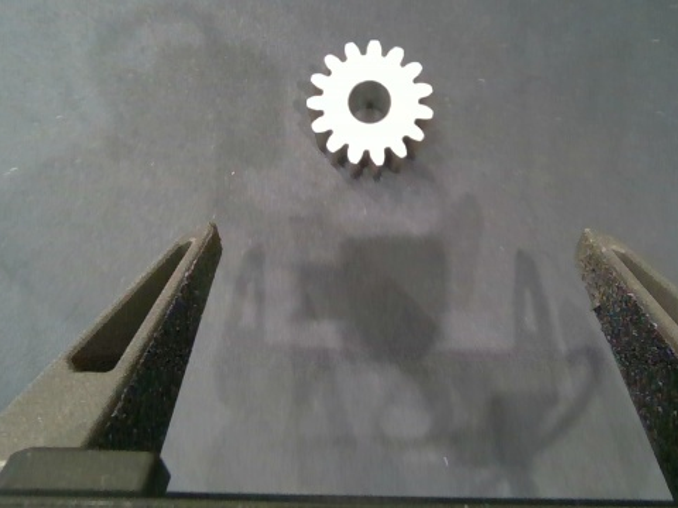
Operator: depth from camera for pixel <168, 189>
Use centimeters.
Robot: 17.9
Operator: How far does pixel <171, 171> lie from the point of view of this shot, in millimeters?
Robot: 179
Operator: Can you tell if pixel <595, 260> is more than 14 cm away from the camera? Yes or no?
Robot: no
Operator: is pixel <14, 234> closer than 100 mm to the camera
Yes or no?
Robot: no
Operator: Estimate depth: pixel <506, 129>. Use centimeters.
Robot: 17.8
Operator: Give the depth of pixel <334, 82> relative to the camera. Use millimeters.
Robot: 156
